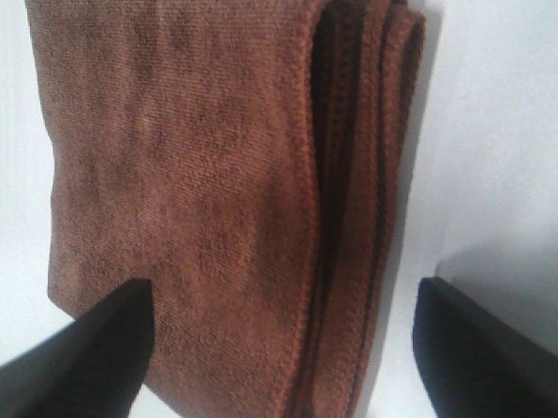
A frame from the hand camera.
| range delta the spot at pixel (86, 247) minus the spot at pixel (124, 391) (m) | 0.11 |
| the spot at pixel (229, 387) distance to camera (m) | 0.16 |
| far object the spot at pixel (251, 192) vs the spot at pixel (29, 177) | spot at pixel (29, 177) |
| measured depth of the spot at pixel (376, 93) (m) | 0.12 |
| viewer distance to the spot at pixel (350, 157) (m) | 0.12 |
